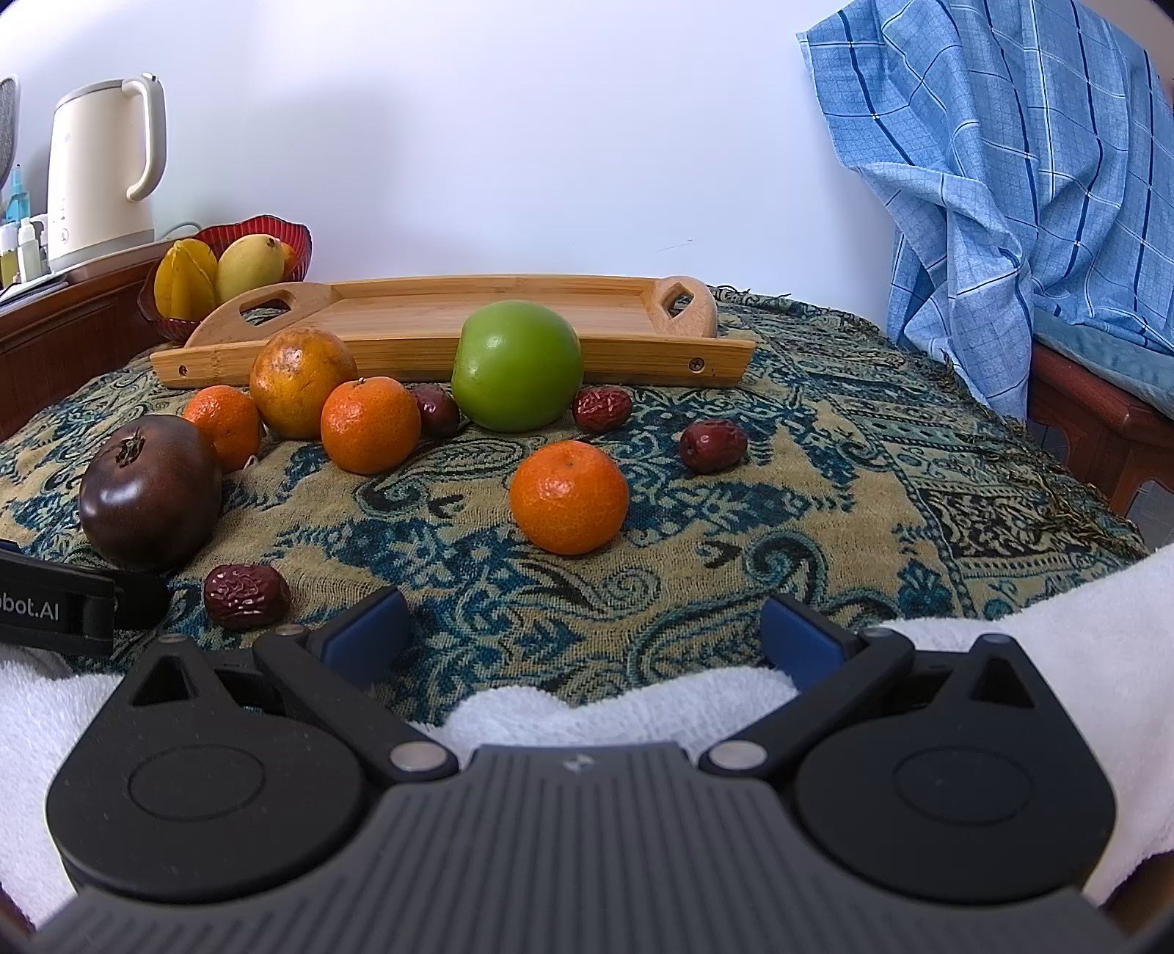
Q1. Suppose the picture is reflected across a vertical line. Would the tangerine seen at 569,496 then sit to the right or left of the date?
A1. left

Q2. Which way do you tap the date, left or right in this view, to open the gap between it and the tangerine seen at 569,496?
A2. left

